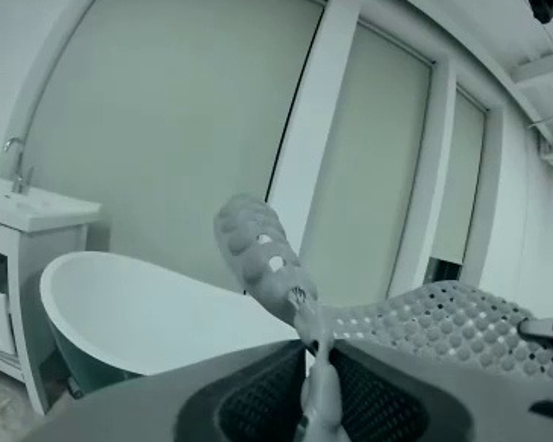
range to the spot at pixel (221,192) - 4.0 feet
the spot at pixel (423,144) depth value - 4.7 feet
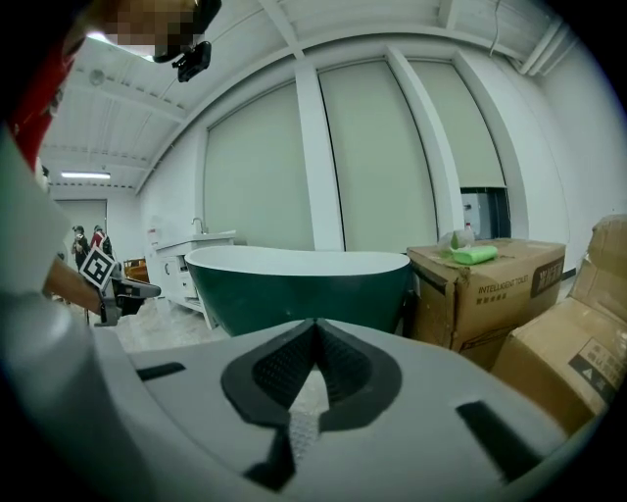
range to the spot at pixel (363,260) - 3.0 feet
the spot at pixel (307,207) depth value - 4.1 feet
